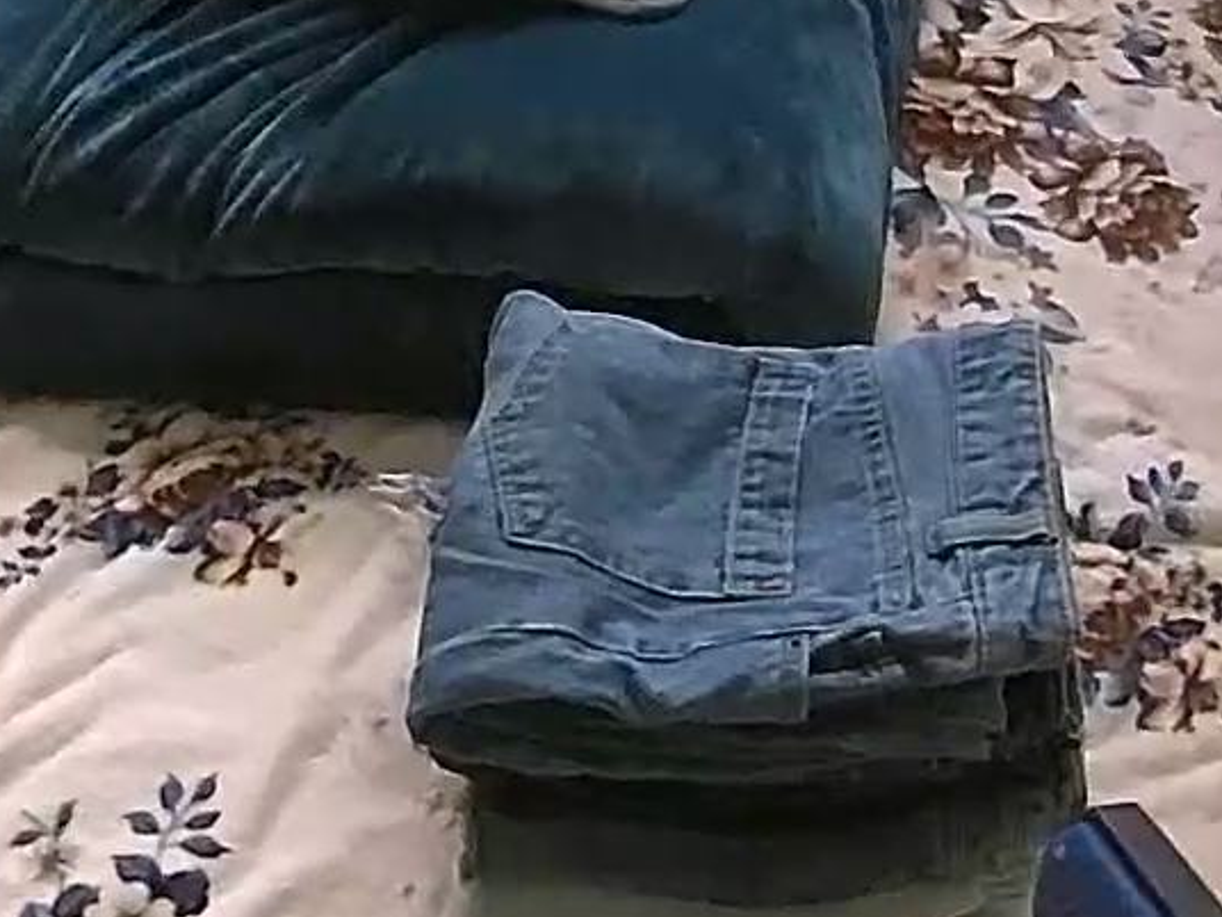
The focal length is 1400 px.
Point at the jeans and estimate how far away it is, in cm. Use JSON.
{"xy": [703, 566], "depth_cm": 56.8}
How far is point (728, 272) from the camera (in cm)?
78.6
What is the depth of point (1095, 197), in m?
0.981
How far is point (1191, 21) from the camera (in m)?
1.118
